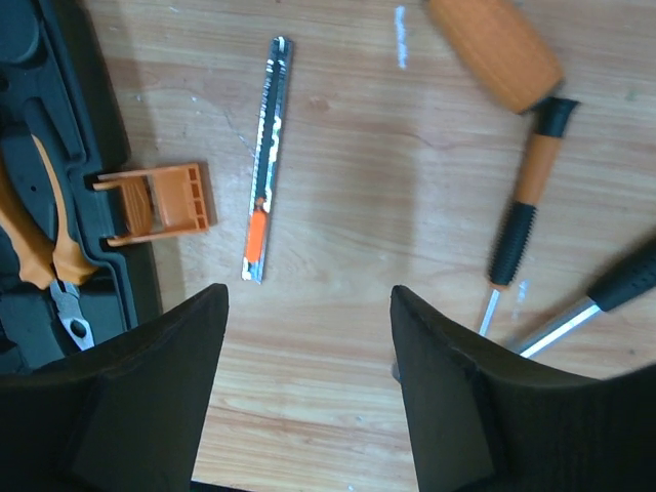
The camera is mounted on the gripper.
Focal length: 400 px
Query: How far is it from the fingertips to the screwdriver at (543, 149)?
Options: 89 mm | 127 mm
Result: 127 mm
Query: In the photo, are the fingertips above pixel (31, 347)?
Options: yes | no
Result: yes
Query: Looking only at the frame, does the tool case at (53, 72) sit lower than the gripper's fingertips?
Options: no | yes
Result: no
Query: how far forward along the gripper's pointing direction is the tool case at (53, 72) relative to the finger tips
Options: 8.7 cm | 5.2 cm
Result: 8.7 cm
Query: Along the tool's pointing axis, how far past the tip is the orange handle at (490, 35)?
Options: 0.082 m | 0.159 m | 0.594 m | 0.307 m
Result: 0.082 m
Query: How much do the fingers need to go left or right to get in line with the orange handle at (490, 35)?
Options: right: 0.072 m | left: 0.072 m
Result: right: 0.072 m
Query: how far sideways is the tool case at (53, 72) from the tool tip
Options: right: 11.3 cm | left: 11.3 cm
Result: left: 11.3 cm
